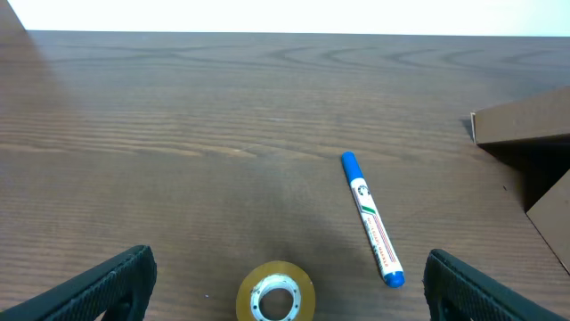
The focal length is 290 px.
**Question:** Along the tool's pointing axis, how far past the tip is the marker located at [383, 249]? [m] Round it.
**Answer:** 0.11

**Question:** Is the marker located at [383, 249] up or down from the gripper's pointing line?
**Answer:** down

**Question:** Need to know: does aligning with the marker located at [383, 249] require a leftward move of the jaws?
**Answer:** No.

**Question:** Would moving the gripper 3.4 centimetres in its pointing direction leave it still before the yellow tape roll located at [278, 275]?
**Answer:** Yes.

